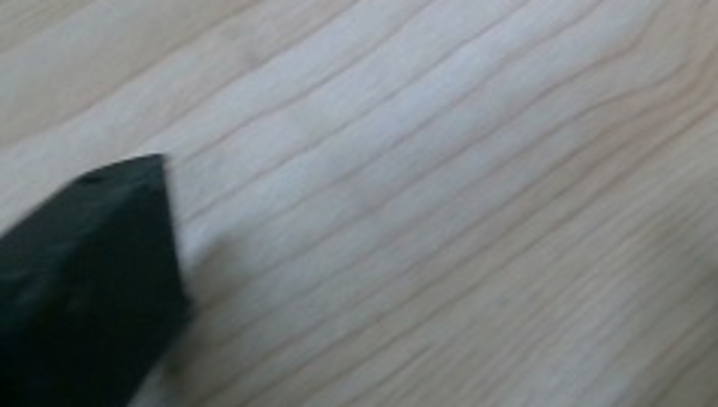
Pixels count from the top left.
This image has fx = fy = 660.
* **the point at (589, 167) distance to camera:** 11.0 cm
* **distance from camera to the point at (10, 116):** 12.3 cm
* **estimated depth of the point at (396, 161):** 11.3 cm
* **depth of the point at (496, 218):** 10.9 cm
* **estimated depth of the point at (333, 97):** 11.9 cm
